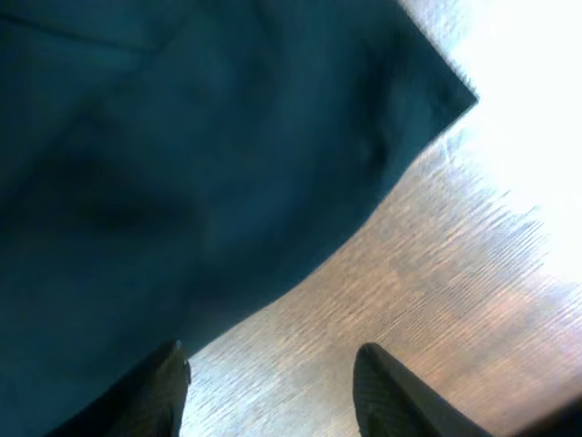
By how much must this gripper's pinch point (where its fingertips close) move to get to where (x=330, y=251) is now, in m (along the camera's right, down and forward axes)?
(0.022, -0.021, 0.070)

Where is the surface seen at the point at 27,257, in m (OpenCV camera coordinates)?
(-0.109, 0.016, 0.156)

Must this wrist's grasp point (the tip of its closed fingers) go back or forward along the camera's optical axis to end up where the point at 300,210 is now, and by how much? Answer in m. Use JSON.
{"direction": "forward", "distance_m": 0.061}

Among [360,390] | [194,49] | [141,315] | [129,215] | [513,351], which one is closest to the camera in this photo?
[360,390]

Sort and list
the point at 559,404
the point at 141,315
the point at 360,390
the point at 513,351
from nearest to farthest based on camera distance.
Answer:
1. the point at 360,390
2. the point at 141,315
3. the point at 513,351
4. the point at 559,404

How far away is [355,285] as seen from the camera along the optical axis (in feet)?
0.568

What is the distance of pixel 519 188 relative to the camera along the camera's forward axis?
0.511 ft

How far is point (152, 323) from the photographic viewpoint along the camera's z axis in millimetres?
176

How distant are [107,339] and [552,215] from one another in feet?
0.653

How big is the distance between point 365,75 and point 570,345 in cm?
16.7

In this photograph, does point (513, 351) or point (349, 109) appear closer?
point (349, 109)

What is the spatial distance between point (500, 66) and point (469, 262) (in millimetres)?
79

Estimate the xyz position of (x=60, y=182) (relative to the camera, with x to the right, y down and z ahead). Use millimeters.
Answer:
(-87, -13, 143)

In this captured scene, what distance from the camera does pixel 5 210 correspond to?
14.6cm

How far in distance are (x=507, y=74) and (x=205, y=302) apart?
0.475ft

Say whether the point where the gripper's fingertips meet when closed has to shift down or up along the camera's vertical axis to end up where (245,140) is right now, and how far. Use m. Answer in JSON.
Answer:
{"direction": "up", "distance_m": 0.063}

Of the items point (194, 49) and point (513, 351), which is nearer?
point (194, 49)

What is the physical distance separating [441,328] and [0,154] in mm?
198

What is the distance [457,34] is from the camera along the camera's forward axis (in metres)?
0.129

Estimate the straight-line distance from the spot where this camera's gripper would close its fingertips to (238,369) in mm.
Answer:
108

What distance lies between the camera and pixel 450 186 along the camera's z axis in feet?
0.505

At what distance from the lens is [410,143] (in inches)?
5.70

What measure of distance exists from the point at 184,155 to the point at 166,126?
0.040 feet

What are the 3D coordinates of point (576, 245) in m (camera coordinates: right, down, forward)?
(0.119, 0.011, 0.170)

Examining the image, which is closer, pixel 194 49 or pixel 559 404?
pixel 194 49

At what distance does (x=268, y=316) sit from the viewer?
7.03 inches

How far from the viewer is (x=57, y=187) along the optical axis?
0.144 meters
